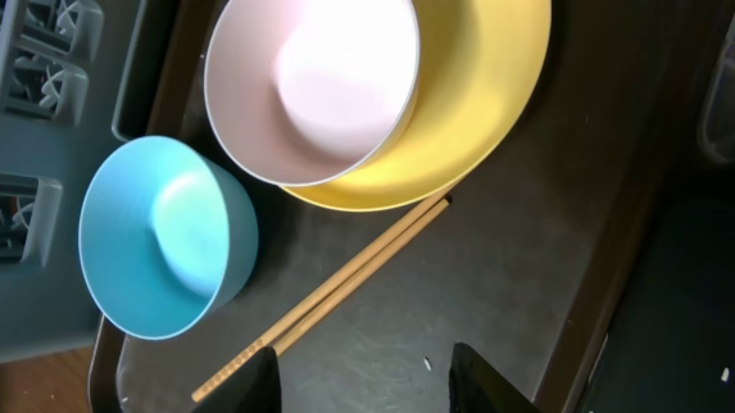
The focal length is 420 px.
With respect to the gripper, is the light-blue bowl at (168, 228) located on the left or on the right?
From what I can see, left.
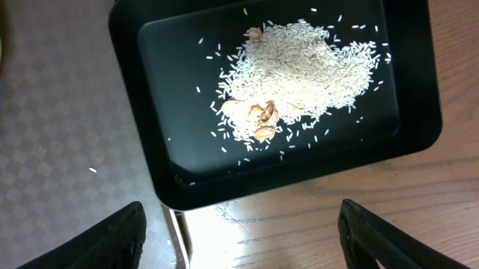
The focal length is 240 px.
With respect to the gripper, is the black tray at (159, 28) located on the left or on the right?
From what I can see, left.
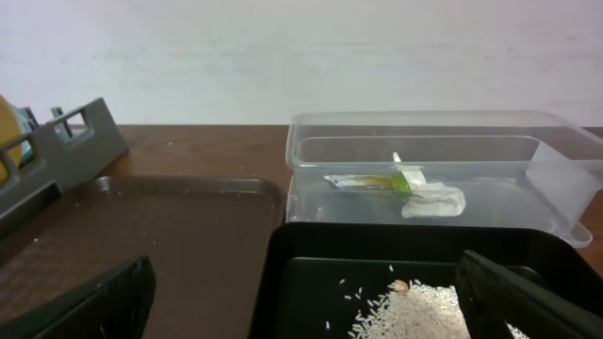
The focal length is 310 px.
With respect to the gripper, is the black tray at (321, 253) located on the left or on the right?
From what I can see, right.
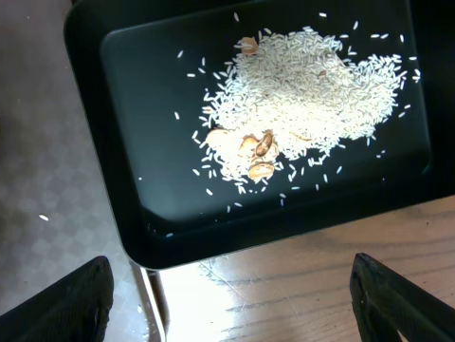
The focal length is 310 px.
With respect to the gripper, is the black tray at (429, 166) located on the left or on the right?
From what I can see, right.
